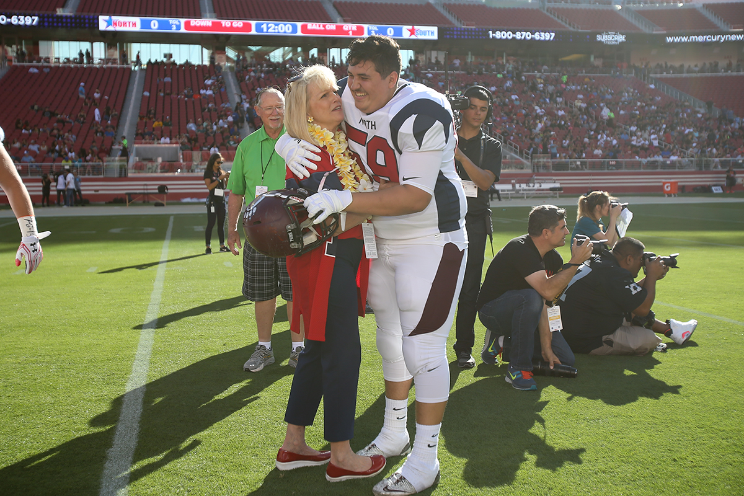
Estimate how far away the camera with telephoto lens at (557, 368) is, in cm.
425.8
